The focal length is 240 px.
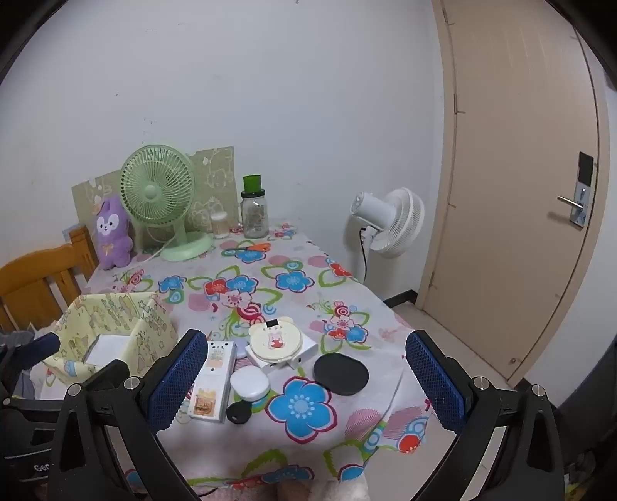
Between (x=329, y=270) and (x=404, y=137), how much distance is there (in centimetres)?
81.5

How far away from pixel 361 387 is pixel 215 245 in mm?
572

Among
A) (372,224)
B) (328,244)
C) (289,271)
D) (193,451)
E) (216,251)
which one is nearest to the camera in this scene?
(193,451)

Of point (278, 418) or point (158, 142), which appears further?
point (158, 142)

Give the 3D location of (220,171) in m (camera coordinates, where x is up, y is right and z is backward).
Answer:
(0.302, -0.280, -0.699)

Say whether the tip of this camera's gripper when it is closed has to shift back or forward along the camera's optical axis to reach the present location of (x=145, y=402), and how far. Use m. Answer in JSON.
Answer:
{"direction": "back", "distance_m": 0.076}

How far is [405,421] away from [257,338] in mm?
228

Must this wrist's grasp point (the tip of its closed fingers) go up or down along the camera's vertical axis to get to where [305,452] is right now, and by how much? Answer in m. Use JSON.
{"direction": "down", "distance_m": 0.171}

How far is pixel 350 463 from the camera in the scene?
0.611 ft

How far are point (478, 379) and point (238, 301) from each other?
425mm

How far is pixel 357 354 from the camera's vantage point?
0.322 metres

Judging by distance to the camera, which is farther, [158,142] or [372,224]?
[372,224]

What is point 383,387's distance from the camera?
27.3cm

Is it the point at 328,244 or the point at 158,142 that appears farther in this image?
the point at 328,244

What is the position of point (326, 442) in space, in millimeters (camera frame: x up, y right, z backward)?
(-201, 22, -212)

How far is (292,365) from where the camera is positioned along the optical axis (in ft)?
1.000

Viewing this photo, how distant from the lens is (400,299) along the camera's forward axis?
1.472 m

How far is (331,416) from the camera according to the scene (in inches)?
9.52

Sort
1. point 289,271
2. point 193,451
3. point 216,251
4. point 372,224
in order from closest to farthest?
point 193,451 → point 289,271 → point 216,251 → point 372,224

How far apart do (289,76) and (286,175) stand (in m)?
0.370

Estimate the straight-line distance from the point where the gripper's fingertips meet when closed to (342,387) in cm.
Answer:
18.3

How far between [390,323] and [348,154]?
718 mm

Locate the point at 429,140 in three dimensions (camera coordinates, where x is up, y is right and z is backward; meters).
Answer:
(0.632, 0.630, -0.982)

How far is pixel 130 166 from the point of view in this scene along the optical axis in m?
0.417

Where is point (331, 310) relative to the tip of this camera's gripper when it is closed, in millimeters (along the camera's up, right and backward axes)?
(-47, 43, -287)

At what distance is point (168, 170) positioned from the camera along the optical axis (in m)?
0.453

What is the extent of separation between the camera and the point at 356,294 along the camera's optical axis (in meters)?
0.459
